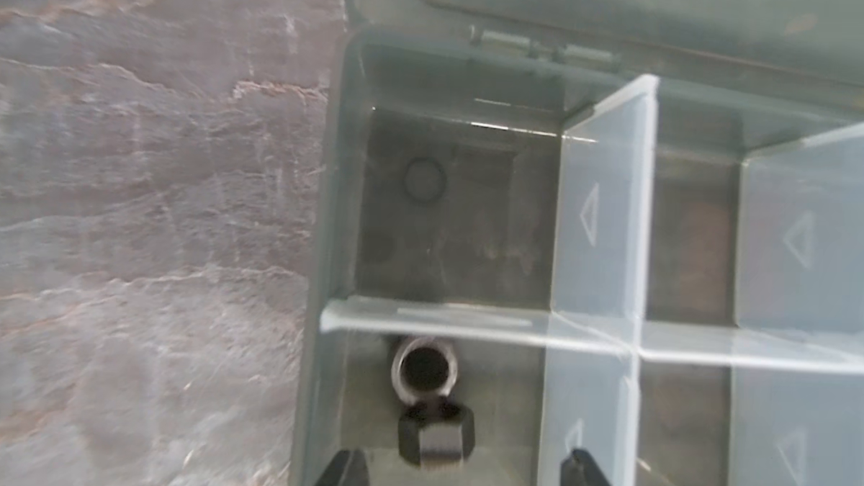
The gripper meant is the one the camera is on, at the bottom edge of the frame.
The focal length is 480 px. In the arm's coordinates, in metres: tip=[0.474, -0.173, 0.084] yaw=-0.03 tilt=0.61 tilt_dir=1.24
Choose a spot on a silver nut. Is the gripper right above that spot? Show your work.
Silver nut: pixel (425, 372)
Spot straight below the gripper: (421, 411)
Gap right in the image: about 0.003 m
Gap up in the image: about 0.008 m
Image right, in the arm's axes = (cos(yaw), sin(yaw)) = (cos(-0.03), sin(-0.03)) = (1.000, -0.030)
Image up, in the arm's axes = (-sin(yaw), cos(yaw)) = (0.030, 1.000)
Move = gap right * image right + gap up * image up = 0.003 * (1.000, -0.030) + 0.008 * (0.030, 1.000) = (0.003, 0.008) m
New position = tip + move = (0.474, -0.173) + (0.003, 0.008) = (0.477, -0.165) m
Length of the move = sqrt(0.003^2 + 0.008^2) = 0.009 m
Lined up (within 0.02 m)? 0.009 < 0.02, so yes
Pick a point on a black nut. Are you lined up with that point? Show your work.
Black nut: pixel (436, 438)
Spot straight below the gripper: (421, 411)
Gap right in the image: about 0.004 m
Gap up in the image: about -0.006 m
Image right, in the arm's axes = (cos(yaw), sin(yaw)) = (cos(-0.03), sin(-0.03)) = (1.000, -0.030)
Image up, in the arm's axes = (-sin(yaw), cos(yaw)) = (0.030, 1.000)
Move = gap right * image right + gap up * image up = 0.004 * (1.000, -0.030) + (-0.006) * (0.030, 1.000) = (0.004, -0.006) m
New position = tip + move = (0.474, -0.173) + (0.004, -0.006) = (0.478, -0.179) m
Length of the move = sqrt(0.004^2 + (-0.006)^2) = 0.007 m
Lined up (within 0.02 m)? 0.007 < 0.02, so yes
